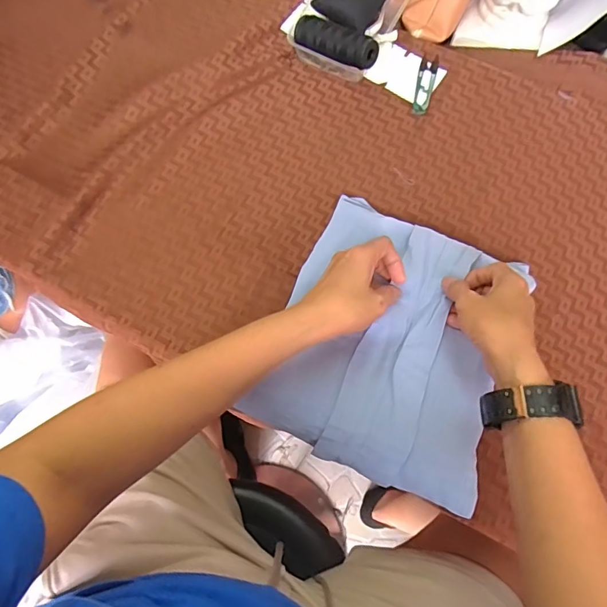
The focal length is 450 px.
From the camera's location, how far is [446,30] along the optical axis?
63.4 cm

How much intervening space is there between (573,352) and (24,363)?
0.823m

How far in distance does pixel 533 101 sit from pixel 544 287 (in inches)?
10.44

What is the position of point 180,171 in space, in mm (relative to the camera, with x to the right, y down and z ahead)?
(-151, -161, 546)

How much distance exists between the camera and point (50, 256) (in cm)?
49.2

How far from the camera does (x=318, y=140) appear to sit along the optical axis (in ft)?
1.871

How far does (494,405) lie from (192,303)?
0.319 m

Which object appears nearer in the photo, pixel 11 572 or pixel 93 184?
pixel 11 572

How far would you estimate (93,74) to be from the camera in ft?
1.911

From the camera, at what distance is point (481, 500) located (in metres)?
0.438

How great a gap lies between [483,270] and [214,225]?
29.9 centimetres

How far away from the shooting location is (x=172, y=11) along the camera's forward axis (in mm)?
619

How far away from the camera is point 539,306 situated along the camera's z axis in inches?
19.80

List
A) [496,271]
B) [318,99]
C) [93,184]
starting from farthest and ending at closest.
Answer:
[318,99]
[93,184]
[496,271]

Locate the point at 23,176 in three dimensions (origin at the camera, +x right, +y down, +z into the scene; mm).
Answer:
(-326, -148, 520)

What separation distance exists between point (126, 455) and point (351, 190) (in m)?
0.385

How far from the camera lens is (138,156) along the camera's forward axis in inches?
21.48

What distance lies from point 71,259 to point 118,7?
0.370 m

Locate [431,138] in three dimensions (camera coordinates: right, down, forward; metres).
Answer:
(0.165, -0.213, 0.575)

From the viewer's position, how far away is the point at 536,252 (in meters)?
0.524

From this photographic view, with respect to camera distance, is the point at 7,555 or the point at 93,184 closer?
the point at 7,555

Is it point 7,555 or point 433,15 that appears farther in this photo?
point 433,15

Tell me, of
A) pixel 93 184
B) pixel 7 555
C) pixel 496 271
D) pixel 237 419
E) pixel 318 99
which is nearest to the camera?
pixel 7 555
